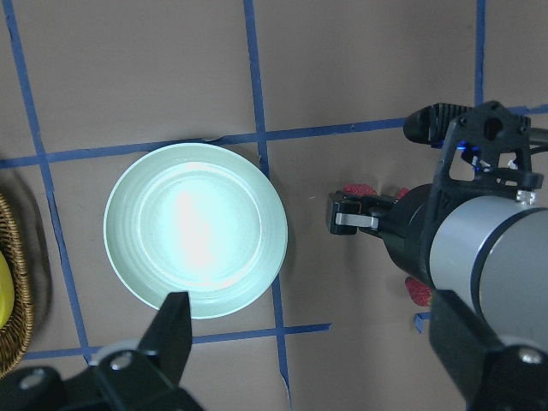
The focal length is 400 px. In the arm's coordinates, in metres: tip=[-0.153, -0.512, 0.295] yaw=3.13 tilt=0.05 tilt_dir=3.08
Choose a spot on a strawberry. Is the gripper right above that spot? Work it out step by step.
Strawberry: at (419, 293)
Spot straight below the gripper: (283, 184)
Gap right in the image ~ 0.156 m
Gap up in the image ~ -0.129 m
Image right, in the arm's axes = (cos(yaw), sin(yaw)) = (cos(3.13), sin(3.13)) = (-1.000, 0.012)
Image up, in the arm's axes = (-sin(yaw), cos(yaw)) = (-0.012, -1.000)
Move = gap right * image right + gap up * image up = 0.156 * (-1.000, 0.012) + (-0.129) * (-0.012, -1.000) = (-0.154, 0.131) m
New position = tip + move = (-0.153, -0.512) + (-0.154, 0.131) = (-0.307, -0.381) m
Distance to move = sqrt((-0.154)**2 + 0.131**2) = 0.202 m
Lined up (within 0.02 m)? 0.202 >= 0.02, so no
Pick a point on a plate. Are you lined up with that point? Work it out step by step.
Plate: at (194, 223)
Spot straight below the gripper: (283, 184)
Gap right in the image ~ -0.101 m
Gap up in the image ~ -0.041 m
Image right, in the arm's axes = (cos(yaw), sin(yaw)) = (cos(3.13), sin(3.13)) = (-1.000, 0.012)
Image up, in the arm's axes = (-sin(yaw), cos(yaw)) = (-0.012, -1.000)
Move = gap right * image right + gap up * image up = -0.101 * (-1.000, 0.012) + (-0.041) * (-0.012, -1.000) = (0.101, 0.040) m
New position = tip + move = (-0.153, -0.512) + (0.101, 0.040) = (-0.052, -0.472) m
Distance to move = sqrt(0.101**2 + 0.040**2) = 0.109 m
Lined up (within 0.02 m)? 0.109 >= 0.02, so no
